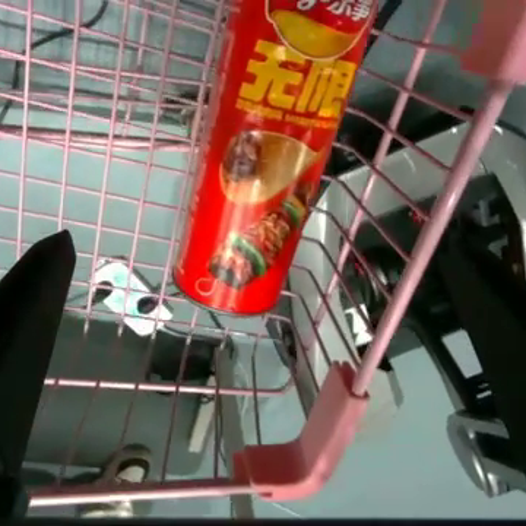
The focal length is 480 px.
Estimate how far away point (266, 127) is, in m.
0.219
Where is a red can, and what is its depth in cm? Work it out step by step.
Location: (262, 161)
Endpoints: (209, 127), (325, 164)
Span in pixels = sqrt((325 - 209)^2 + (164 - 127)^2) = 122 px
Actual span: about 6.0 cm
Depth = focal length * actual span / span in pixels = 480 * 6.0 / 122 = 23.6 cm
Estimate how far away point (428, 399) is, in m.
1.224
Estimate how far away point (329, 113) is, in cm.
22.4
